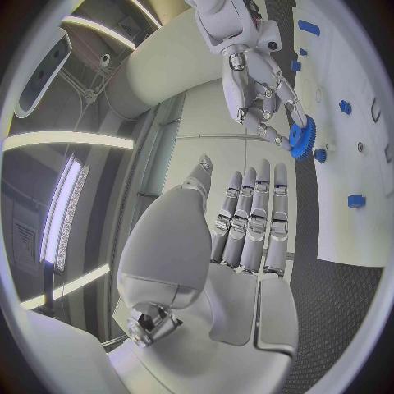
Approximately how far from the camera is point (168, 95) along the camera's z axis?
1.405m

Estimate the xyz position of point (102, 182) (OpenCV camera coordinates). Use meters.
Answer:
(-1.662, -0.224, 1.503)

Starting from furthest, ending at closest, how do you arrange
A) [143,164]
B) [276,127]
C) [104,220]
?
1. [143,164]
2. [104,220]
3. [276,127]

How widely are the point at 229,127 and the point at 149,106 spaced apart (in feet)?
4.777

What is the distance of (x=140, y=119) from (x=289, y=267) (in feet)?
9.446

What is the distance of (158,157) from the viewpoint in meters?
1.926

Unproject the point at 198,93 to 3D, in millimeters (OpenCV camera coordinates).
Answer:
(-8, -1261, 1378)

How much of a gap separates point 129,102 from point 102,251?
2.123m

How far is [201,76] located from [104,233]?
8.050 ft

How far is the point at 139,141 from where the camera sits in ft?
5.885

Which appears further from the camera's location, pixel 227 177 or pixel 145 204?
pixel 145 204

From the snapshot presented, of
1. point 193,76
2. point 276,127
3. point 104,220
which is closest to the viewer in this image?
point 276,127

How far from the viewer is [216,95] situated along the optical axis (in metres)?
1.230

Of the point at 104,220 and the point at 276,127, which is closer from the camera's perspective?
the point at 276,127

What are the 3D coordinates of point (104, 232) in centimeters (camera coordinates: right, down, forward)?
(-164.0, 47.0, 147.5)

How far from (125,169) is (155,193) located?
63.2cm

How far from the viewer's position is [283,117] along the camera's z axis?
0.842 m

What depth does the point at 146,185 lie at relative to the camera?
1910 mm

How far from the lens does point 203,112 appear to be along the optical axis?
4.117ft

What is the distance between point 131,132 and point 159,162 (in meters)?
0.924

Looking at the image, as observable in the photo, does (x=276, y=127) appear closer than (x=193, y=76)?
Yes

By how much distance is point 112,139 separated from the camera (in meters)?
1.233

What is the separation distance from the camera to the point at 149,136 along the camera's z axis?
193.3 cm
